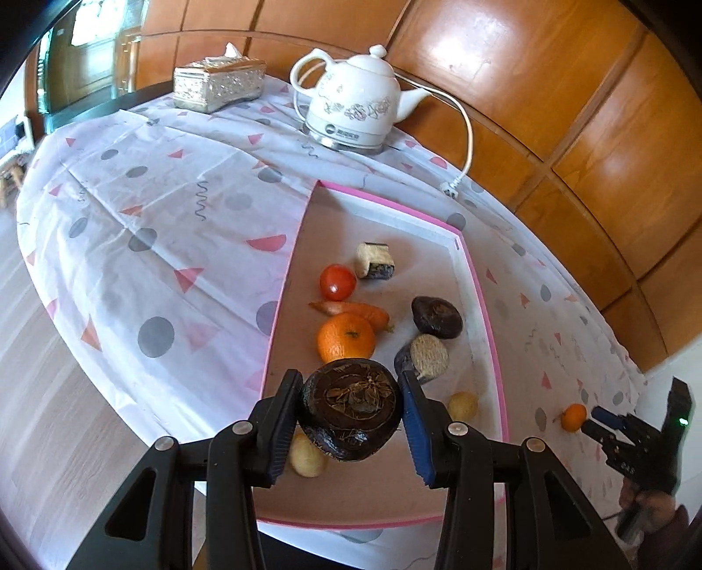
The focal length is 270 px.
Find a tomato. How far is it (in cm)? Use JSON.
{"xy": [337, 282], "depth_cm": 20.9}
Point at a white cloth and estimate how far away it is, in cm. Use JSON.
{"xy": [149, 212], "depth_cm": 20.8}
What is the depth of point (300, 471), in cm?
13.1
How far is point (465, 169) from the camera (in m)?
0.369
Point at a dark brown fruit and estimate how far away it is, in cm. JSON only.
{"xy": [349, 410], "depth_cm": 9.5}
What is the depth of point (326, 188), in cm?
27.3
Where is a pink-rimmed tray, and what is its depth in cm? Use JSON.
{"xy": [376, 491], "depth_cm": 15.1}
